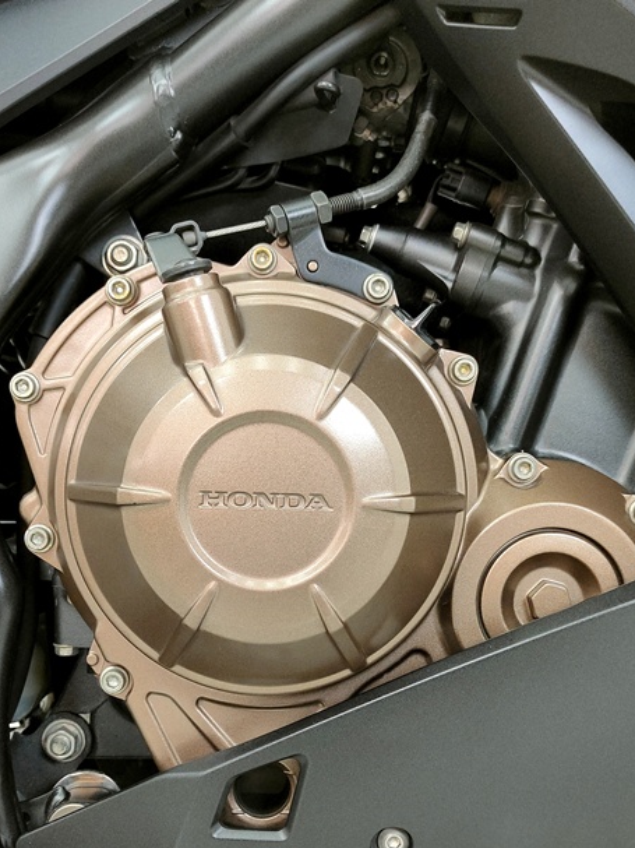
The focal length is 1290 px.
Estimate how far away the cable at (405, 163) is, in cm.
59.0
